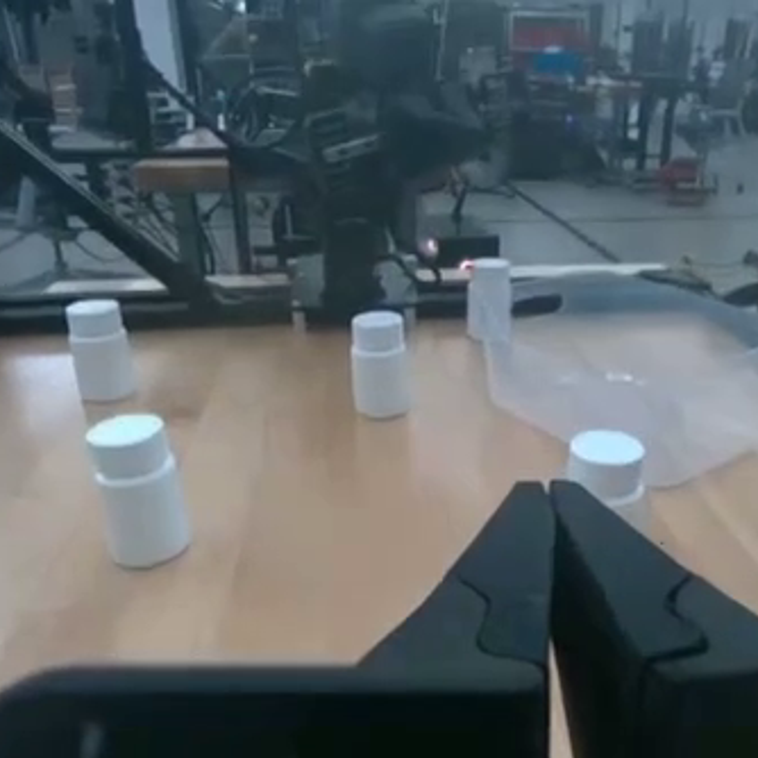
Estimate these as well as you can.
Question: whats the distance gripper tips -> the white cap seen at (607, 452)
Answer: Approximately 24.4 centimeters

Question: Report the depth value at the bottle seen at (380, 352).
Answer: Approximately 51.1 centimeters

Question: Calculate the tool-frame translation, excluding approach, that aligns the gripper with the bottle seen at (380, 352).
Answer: Left 7.8 centimeters, down 9.0 centimeters

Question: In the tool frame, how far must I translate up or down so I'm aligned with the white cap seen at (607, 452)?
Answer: Down 8.7 centimeters

